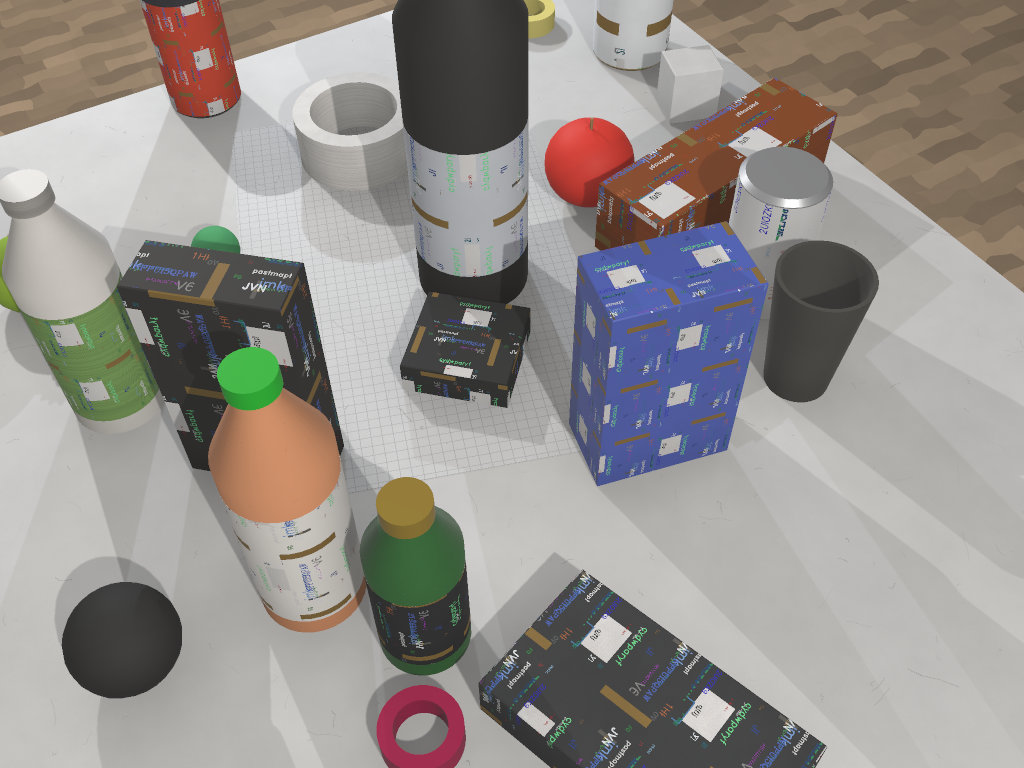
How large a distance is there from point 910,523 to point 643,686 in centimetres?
23.5

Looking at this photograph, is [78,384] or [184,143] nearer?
[78,384]

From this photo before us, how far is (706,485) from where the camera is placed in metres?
0.734

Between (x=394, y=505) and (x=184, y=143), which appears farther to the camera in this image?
(x=184, y=143)

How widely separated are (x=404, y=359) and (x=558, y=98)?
0.372 meters

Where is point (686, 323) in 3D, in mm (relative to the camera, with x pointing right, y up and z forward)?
(102, 36, 628)

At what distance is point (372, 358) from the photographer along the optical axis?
810 millimetres

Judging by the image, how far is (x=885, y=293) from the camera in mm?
849

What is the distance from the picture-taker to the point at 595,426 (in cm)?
69.8

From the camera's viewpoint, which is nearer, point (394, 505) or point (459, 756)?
point (394, 505)

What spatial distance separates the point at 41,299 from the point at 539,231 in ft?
1.315

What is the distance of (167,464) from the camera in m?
0.750

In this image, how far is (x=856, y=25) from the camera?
8.116 feet

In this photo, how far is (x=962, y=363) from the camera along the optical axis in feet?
2.631

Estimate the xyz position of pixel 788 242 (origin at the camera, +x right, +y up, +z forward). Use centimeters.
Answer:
(19.7, 10.1, 76.3)

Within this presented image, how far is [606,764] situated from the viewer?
22.61 inches

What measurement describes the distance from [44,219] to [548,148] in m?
0.409
